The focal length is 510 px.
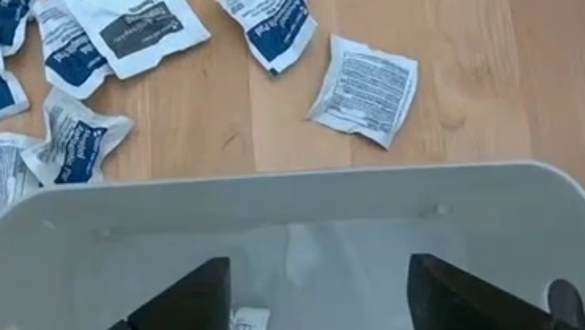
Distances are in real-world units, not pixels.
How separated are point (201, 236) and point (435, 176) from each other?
0.347 feet

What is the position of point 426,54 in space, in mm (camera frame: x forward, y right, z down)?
(265, 67, -56)

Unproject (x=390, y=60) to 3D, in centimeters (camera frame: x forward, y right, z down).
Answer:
(25.8, 4.8, -5.1)

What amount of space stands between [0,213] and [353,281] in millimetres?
148

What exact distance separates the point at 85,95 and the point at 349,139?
121mm

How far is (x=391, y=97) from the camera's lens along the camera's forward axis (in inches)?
9.98

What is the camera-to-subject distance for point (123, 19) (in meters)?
0.240

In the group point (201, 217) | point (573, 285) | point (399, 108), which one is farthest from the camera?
point (399, 108)

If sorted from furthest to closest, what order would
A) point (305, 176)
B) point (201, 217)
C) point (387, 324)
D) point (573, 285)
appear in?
point (387, 324) → point (201, 217) → point (573, 285) → point (305, 176)

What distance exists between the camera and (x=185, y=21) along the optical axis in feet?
0.805

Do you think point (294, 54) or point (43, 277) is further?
point (294, 54)

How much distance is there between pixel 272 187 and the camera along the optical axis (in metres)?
0.167

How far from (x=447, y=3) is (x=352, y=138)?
0.300 ft

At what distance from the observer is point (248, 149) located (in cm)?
23.9

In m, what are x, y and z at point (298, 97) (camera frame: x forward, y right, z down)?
(0.249, 0.003, -0.032)

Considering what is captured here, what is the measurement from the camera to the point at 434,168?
16.4cm

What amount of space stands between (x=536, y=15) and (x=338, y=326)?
7.65 inches

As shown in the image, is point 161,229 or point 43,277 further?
point 161,229

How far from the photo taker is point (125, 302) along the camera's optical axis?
21.3 cm

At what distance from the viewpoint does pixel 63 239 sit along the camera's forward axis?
0.196m

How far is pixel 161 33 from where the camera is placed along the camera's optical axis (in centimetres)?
24.1

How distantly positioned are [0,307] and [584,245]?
186 mm

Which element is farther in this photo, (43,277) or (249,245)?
(249,245)
